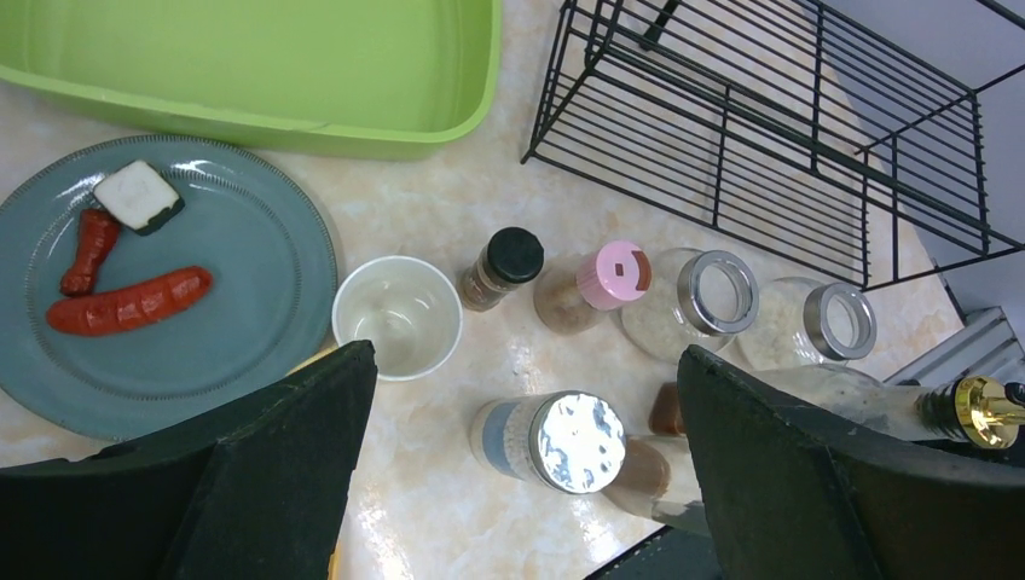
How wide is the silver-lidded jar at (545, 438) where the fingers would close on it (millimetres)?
52 millimetres

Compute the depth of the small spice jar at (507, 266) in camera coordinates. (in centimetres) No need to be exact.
36 centimetres

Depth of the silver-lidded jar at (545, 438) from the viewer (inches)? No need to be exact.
11 inches

